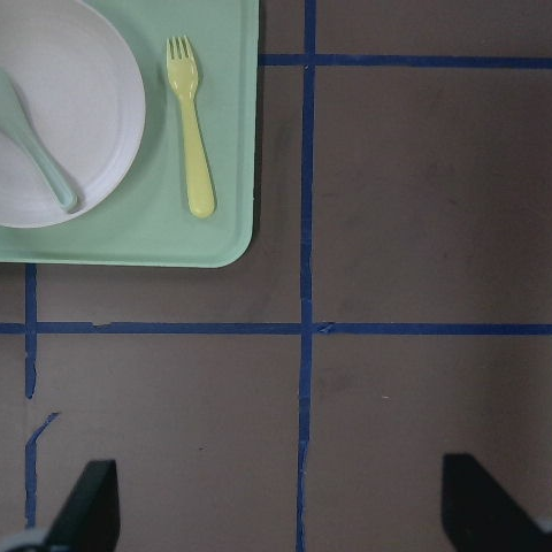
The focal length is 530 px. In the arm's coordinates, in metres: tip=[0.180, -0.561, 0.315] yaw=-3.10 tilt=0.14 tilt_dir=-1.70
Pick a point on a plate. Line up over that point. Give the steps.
Plate: at (79, 69)
Going straight down, the gripper lands at: (245, 355)
Gap right in the picture ≈ -0.140 m
Gap up in the picture ≈ 0.255 m
Picture right, in the arm's axes = (cos(yaw), sin(yaw)) = (cos(-3.10), sin(-3.10)) = (-0.999, -0.042)
Picture up, in the arm's axes = (-sin(yaw), cos(yaw)) = (0.042, -0.999)
Move = gap right × picture right + gap up × picture up = -0.140 × (-0.999, -0.042) + 0.255 × (0.042, -0.999) = (0.151, -0.249) m
Goal = tip + move = (0.180, -0.561) + (0.151, -0.249) = (0.331, -0.810) m
Distance to move = √(0.151² + (-0.249)²) = 0.291 m
Lined up to begin with (within 0.02 m)? 0.291 ≥ 0.02, so no
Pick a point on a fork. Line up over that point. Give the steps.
Fork: at (192, 144)
Going straight down, the gripper lands at: (245, 355)
Gap right in the picture ≈ -0.042 m
Gap up in the picture ≈ 0.186 m
Picture right, in the arm's axes = (cos(yaw), sin(yaw)) = (cos(-3.10), sin(-3.10)) = (-0.999, -0.042)
Picture up, in the arm's axes = (-sin(yaw), cos(yaw)) = (0.042, -0.999)
Move = gap right × picture right + gap up × picture up = -0.042 × (-0.999, -0.042) + 0.186 × (0.042, -0.999) = (0.050, -0.184) m
Goal = tip + move = (0.180, -0.561) + (0.050, -0.184) = (0.230, -0.745) m
Distance to move = √(0.050² + (-0.184)²) = 0.191 m
Lined up to begin with (within 0.02 m)? 0.191 ≥ 0.02, so no
